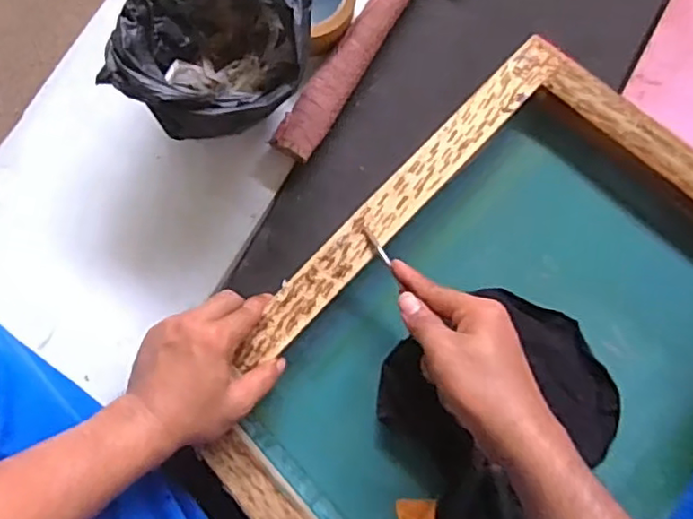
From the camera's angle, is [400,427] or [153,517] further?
[400,427]

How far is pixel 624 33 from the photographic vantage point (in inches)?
24.94

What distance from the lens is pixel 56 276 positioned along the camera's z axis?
57.8 cm

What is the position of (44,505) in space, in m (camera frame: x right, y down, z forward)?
(-0.189, 0.152, 0.383)

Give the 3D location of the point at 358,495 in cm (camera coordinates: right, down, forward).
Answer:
(0.3, 19.3, 57.2)

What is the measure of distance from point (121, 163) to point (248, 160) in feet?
0.42

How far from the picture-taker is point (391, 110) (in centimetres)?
61.7

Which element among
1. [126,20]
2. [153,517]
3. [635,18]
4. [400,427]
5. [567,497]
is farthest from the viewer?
[635,18]

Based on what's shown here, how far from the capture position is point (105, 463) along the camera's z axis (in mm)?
427

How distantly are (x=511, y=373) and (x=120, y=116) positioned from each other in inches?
16.39

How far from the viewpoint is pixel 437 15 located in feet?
2.02

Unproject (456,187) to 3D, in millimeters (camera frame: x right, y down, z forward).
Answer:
(97, -71, 606)

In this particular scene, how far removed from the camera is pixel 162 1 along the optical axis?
488 mm

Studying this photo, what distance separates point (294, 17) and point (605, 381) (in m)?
0.39

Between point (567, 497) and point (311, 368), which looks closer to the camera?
point (567, 497)

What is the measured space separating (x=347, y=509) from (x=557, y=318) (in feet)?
0.79

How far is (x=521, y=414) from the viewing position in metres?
0.44

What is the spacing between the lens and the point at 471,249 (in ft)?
1.99

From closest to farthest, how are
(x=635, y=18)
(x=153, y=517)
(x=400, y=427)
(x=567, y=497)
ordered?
(x=567, y=497) → (x=153, y=517) → (x=400, y=427) → (x=635, y=18)

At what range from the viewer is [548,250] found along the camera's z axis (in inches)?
24.06

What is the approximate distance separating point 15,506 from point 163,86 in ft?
1.02

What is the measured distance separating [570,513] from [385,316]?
214 millimetres

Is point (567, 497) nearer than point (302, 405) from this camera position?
Yes
